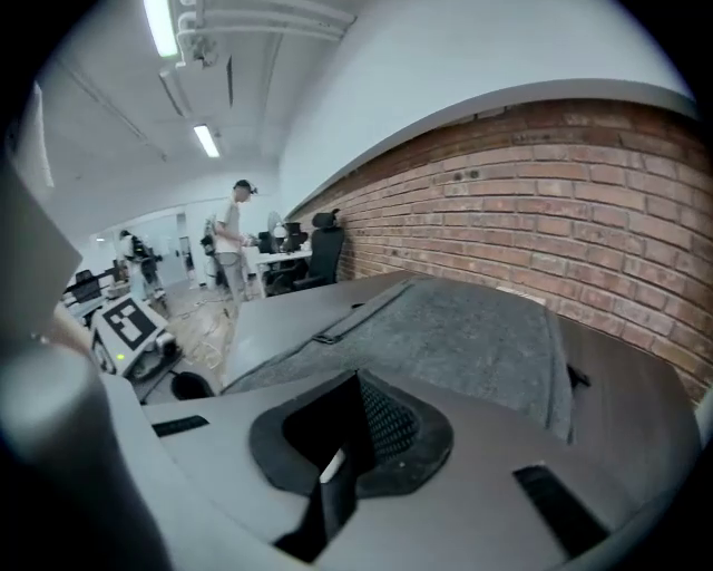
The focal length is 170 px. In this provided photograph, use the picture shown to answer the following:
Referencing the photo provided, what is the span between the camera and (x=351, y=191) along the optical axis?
1.227m

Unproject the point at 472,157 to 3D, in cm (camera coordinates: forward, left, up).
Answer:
(46.7, -42.5, 48.5)

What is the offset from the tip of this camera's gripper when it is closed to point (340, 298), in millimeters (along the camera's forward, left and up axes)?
(456, 57, 16)

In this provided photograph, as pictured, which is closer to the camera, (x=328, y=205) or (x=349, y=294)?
(x=349, y=294)

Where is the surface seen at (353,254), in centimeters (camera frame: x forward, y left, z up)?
(140.2, 4.7, 27.3)

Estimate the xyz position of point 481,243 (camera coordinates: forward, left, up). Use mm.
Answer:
(538, -456, 162)

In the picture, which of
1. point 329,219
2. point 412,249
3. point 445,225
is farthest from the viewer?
point 329,219

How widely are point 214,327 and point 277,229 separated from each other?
1.445 m

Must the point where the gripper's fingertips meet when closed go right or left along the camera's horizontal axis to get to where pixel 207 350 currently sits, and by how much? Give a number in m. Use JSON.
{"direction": "left", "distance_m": 1.518}

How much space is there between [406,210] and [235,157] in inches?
173.22

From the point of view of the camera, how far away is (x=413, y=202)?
76.6cm

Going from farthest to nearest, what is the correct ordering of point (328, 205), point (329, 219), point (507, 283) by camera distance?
1. point (328, 205)
2. point (329, 219)
3. point (507, 283)

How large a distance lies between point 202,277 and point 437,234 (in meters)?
4.579

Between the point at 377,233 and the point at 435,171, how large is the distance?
0.530 meters

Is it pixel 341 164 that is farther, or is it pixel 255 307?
pixel 341 164

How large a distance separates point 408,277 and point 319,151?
1405 mm

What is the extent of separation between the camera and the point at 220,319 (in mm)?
1847

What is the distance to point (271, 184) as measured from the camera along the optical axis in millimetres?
3341

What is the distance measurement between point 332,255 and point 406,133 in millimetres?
974

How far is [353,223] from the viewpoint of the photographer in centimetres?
130.7

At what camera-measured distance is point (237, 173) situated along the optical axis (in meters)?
2.898

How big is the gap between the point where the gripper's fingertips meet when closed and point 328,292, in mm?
530

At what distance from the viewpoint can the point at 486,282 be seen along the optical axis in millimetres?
552

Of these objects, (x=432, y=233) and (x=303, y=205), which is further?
(x=303, y=205)

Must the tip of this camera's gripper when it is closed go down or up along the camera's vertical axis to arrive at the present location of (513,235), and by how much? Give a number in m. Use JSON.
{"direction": "up", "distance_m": 0.224}

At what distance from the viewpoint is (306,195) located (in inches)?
69.90

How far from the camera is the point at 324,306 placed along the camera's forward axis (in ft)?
1.654
